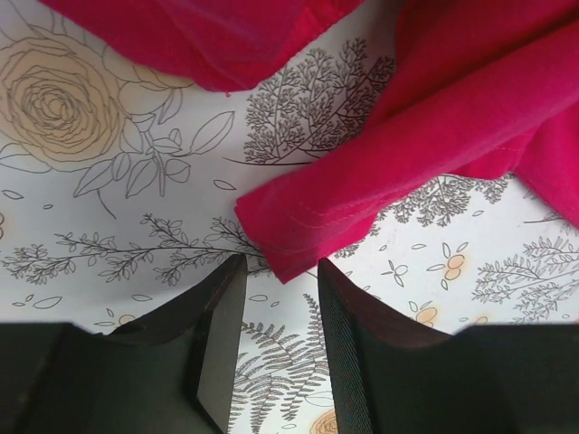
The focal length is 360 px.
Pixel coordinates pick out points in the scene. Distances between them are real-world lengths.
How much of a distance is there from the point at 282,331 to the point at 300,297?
2.3 centimetres

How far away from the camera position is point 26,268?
13.4 centimetres

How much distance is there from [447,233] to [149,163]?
14.0cm

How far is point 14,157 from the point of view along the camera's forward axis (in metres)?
0.115

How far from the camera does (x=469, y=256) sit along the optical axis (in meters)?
0.185

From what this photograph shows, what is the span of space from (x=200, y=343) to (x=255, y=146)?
7.9 centimetres

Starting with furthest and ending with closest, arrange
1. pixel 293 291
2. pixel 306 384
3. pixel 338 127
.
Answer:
pixel 306 384
pixel 293 291
pixel 338 127

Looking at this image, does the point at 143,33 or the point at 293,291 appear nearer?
the point at 143,33

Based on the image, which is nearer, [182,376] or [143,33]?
[182,376]

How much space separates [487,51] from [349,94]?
2.15 inches

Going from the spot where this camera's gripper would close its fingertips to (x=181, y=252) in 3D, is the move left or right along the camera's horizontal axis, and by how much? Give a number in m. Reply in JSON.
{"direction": "left", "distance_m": 0.040}

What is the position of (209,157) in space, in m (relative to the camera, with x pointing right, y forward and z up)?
(-0.027, 0.130, 0.023)

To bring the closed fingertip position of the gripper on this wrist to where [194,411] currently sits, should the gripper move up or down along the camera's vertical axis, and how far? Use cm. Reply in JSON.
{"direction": "down", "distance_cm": 2.2}

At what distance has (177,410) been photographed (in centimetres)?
6.5

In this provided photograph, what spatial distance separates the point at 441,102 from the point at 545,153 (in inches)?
3.90

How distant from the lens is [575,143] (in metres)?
0.156

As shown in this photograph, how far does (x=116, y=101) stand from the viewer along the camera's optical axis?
0.375ft

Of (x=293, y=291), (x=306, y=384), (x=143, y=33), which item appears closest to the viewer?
(x=143, y=33)

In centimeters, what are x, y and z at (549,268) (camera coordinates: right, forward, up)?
(15.6, 20.5, -2.8)

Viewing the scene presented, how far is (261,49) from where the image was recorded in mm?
81

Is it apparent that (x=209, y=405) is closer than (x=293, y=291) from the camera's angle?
Yes

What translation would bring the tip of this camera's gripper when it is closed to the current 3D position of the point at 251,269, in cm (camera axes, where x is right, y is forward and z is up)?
(-1.3, 0.8, -0.4)

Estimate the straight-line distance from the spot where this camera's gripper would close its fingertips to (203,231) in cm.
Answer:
3.4

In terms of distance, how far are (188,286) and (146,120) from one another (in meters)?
0.072

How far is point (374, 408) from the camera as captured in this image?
6.4 centimetres

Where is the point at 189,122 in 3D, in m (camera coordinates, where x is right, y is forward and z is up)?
(-0.032, 0.122, 0.034)

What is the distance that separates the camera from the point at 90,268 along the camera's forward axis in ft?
0.459
